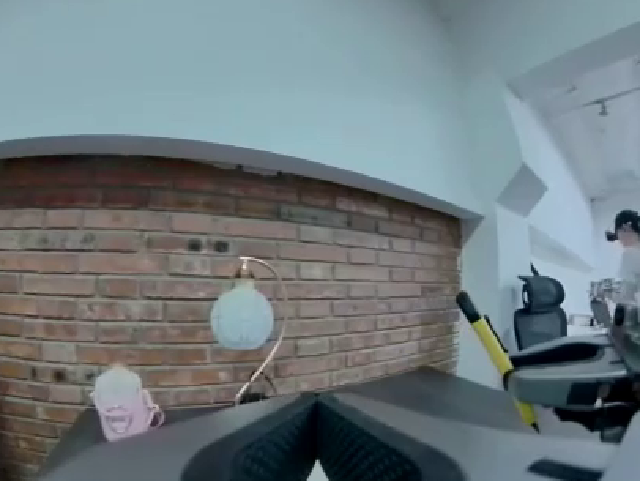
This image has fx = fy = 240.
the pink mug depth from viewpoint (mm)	353
